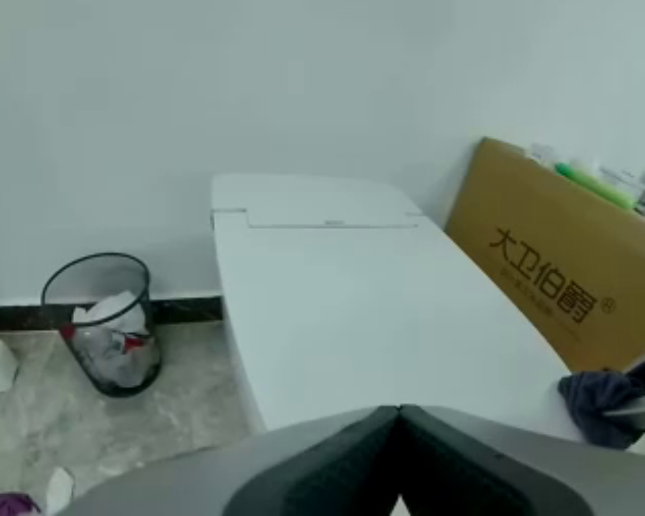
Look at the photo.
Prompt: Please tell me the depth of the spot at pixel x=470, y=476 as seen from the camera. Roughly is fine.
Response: Approximately 6 cm.

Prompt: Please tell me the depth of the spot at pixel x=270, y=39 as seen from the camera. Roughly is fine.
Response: Approximately 56 cm.

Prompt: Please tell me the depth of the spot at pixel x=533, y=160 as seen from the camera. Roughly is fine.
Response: Approximately 65 cm.

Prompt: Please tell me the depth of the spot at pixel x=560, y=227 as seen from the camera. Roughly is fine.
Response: Approximately 57 cm.

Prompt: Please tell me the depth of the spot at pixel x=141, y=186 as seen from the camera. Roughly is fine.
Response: Approximately 67 cm.

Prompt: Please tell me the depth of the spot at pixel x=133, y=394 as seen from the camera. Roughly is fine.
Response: Approximately 70 cm.

